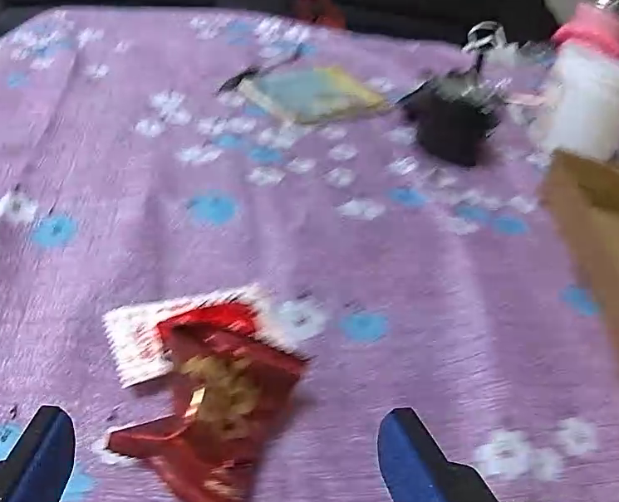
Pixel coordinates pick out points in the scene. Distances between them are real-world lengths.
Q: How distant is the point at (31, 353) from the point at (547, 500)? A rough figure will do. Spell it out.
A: Twenty-two centimetres.
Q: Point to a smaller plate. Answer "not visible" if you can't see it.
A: not visible
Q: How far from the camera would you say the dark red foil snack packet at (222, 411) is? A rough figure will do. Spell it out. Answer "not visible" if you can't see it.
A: Sixteen centimetres.
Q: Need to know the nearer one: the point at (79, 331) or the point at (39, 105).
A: The point at (79, 331).
